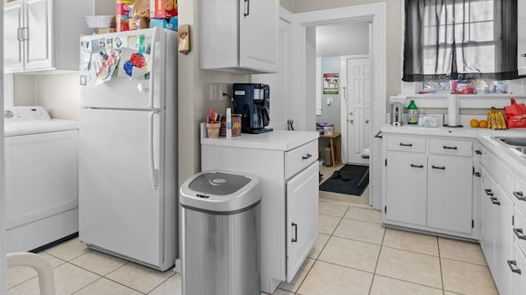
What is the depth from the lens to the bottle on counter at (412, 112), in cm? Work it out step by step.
Edge pixels: (412, 99), (412, 124)
Physical size parallel to the image plane ~ 25.6 cm
Size in pixels = 124 - 99 = 25 px
Focal length ~ 310 px
Distance = focal length * physical size / size in pixels = 310 * 25.6 / 25 = 317.4 cm
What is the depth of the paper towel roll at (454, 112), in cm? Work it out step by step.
Edge pixels: (453, 94), (453, 126)
Physical size parallel to the image plane ~ 31.0 cm
Size in pixels = 126 - 94 = 32 px
Distance = focal length * physical size / size in pixels = 310 * 31.0 / 32 = 300.3 cm
